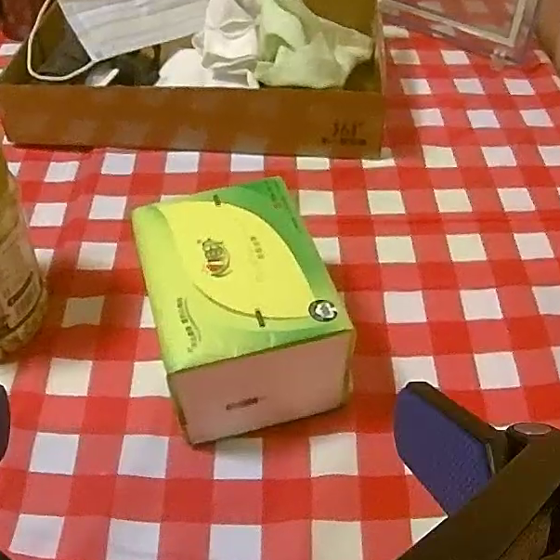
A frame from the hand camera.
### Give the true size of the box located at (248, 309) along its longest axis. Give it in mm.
143 mm

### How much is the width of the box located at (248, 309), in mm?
94 mm

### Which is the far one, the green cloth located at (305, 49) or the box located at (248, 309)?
the green cloth

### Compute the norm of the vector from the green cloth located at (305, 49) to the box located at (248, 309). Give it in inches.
10.3 in

